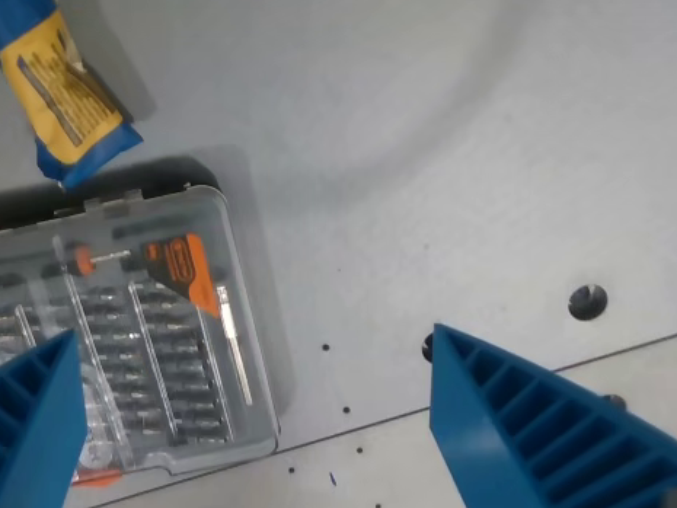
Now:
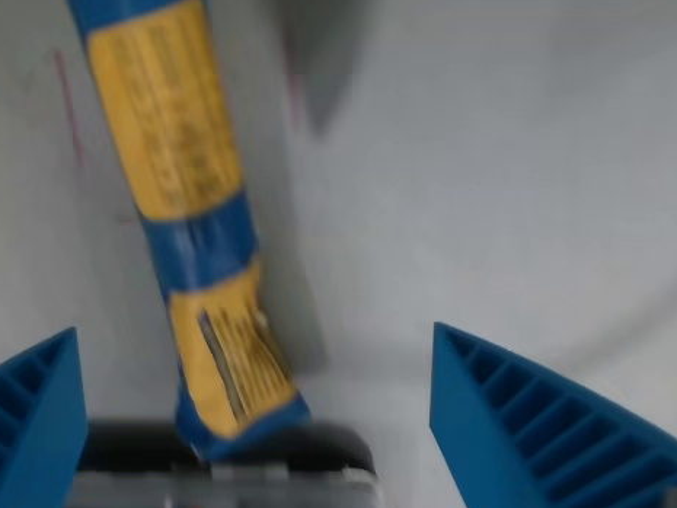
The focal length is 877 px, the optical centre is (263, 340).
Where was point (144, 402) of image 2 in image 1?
[25, 171]
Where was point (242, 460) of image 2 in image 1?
[105, 196]
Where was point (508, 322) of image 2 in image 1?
[281, 34]
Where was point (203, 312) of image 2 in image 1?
[19, 58]
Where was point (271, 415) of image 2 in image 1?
[105, 140]
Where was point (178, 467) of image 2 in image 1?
[59, 214]
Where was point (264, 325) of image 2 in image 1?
[78, 67]
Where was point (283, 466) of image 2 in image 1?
[139, 193]
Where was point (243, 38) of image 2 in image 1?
out of view
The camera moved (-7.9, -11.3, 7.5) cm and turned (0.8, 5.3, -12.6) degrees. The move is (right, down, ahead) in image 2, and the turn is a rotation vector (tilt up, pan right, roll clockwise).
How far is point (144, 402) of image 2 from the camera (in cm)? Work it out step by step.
Same point in image 1: (25, 171)
Lens distortion: small
Without the rotation = (25, 171) rotated by (-0.8, -5.3, 12.6) degrees = (-20, 121)
Parallax in y = 121 - 402 = -281 px
Pixels from centre = 121 - 340 = -219 px
Depth = (focal length × move down - pixels from centre × move ahead) / parallax = (877 × (-11.3) - (-219) × 7.5) / (-281) = (-9910.1 - (-1642.5)) / (-281) = -8267.6 / (-281) = 29.4 cm
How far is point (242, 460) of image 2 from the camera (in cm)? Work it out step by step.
Same point in image 1: (105, 196)
Lens distortion: small
Without the rotation = (105, 196) rotated by (-0.8, -5.3, 12.6) degrees = (56, 165)
Parallax in y = 165 - 460 = -295 px
Pixels from centre = 165 - 340 = -175 px
Depth = (focal length × move down - pixels from centre × move ahead) / parallax = (877 × (-11.3) - (-175) × 7.5) / (-295) = (-9910.1 - (-1312.5)) / (-295) = -8597.6 / (-295) = 29.1 cm
